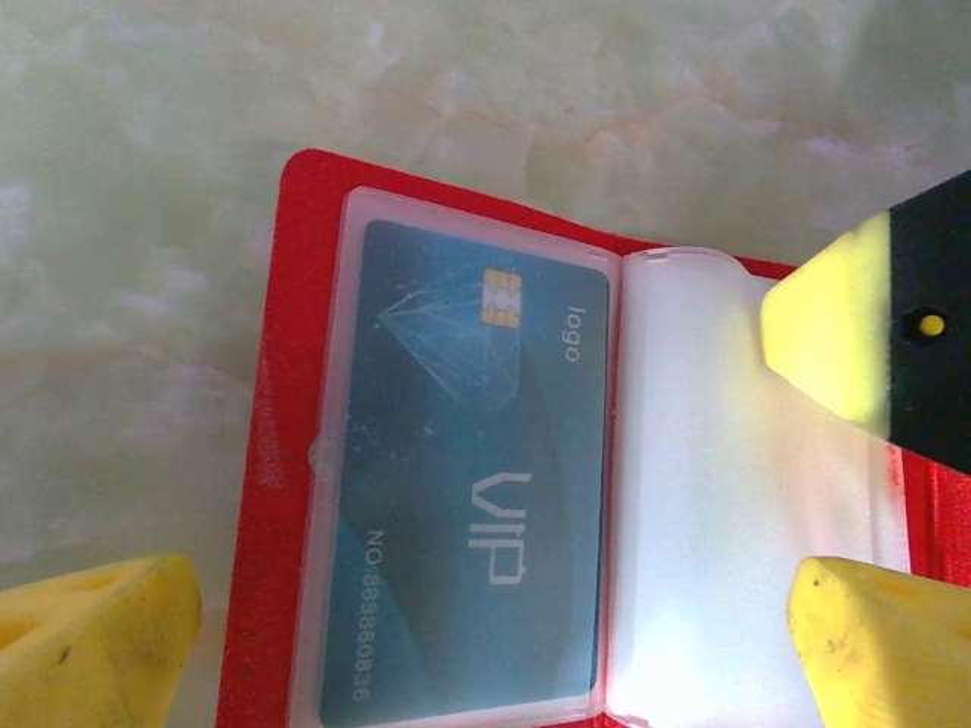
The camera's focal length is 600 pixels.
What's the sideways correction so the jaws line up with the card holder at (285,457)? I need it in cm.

3.4 cm left

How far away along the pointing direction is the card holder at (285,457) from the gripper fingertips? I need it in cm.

Around 0.8 cm

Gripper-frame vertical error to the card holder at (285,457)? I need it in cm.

1.2 cm up

